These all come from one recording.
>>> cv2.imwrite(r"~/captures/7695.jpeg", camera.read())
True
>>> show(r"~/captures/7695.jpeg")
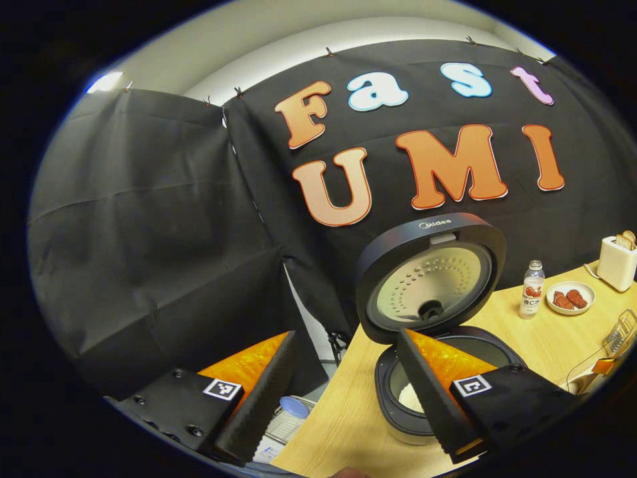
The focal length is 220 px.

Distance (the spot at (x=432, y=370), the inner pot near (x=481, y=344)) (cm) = 30
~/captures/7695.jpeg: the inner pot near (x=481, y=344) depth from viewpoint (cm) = 24
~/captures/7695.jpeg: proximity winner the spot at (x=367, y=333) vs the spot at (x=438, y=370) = spot at (x=438, y=370)
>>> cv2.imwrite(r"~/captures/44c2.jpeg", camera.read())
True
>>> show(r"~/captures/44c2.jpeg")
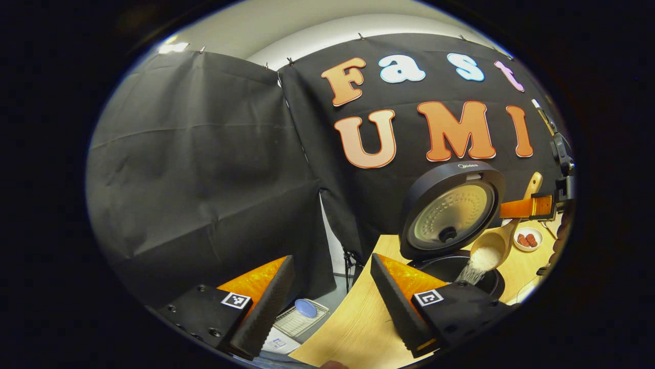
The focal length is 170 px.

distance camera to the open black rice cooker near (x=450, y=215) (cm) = 25
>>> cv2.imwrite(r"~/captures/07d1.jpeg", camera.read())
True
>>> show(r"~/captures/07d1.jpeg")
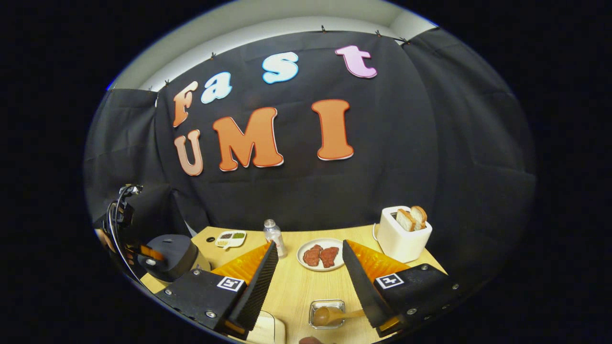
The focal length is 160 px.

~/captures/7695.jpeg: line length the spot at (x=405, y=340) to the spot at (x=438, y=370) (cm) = 4
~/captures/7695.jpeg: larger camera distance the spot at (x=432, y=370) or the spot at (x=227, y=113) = spot at (x=227, y=113)
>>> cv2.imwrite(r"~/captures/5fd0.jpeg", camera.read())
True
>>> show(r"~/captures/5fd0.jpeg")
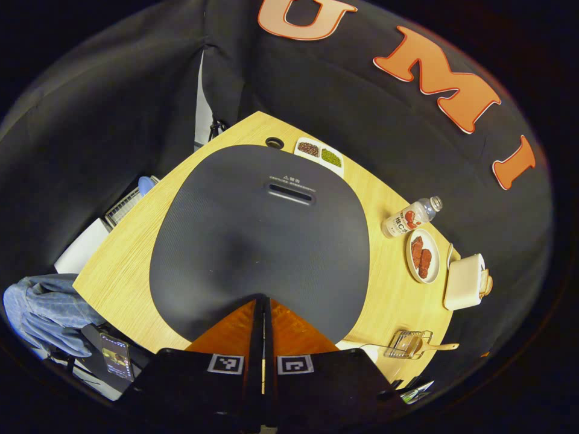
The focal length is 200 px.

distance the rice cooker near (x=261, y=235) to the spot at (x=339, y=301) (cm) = 11
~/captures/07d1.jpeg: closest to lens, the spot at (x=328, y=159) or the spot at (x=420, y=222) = spot at (x=420, y=222)
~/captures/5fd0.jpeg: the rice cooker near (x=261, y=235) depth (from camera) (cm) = 18
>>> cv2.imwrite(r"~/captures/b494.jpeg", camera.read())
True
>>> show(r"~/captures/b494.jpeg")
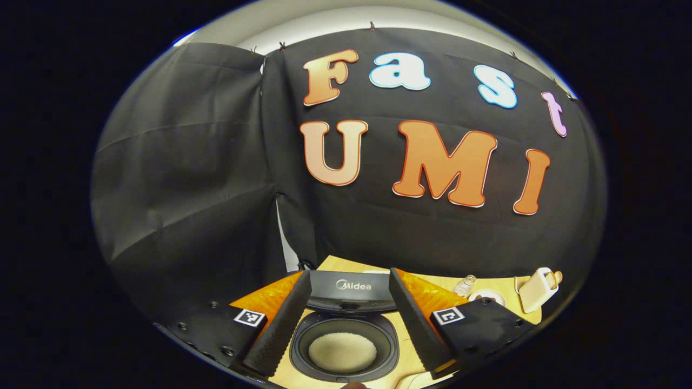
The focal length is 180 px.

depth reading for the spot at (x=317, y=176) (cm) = 80
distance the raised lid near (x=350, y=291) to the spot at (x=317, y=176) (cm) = 69
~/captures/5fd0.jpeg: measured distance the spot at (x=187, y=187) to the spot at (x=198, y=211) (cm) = 3
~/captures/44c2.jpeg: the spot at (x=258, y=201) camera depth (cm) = 64
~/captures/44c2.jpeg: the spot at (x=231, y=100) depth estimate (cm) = 59
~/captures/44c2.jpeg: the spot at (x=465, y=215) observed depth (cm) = 24
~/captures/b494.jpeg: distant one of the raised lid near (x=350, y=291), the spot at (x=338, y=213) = spot at (x=338, y=213)
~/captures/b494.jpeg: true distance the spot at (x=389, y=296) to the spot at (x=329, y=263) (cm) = 66
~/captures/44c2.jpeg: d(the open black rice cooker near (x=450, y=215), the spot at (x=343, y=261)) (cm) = 115
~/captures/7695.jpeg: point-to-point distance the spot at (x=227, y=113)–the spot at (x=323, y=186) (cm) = 81
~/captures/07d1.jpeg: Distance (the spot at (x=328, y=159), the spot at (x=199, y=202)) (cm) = 85
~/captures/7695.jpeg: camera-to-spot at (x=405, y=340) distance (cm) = 12
